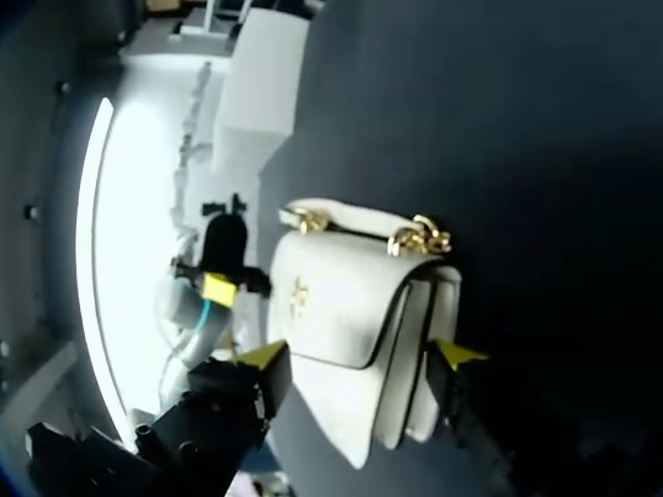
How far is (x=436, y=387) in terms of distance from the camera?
0.299 ft

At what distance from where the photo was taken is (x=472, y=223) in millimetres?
126

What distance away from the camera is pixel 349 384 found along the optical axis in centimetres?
13.2

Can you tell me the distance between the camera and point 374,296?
0.116 metres

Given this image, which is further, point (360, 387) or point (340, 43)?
point (340, 43)

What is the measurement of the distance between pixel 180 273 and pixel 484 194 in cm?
33.9

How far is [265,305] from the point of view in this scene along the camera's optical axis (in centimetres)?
61.4

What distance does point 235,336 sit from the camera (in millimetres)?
2469

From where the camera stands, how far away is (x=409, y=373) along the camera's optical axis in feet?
0.409

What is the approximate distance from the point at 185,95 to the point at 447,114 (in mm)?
3307

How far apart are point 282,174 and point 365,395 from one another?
0.428 m

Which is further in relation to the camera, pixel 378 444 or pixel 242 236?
pixel 242 236

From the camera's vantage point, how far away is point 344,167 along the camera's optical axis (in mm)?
259

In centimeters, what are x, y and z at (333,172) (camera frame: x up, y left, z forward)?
(8.4, -0.1, 28.1)

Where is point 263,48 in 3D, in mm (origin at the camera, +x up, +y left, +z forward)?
(384, 145, 388)

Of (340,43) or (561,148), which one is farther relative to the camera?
(340,43)

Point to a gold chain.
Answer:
(419,238)

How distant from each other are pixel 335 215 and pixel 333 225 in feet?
0.043
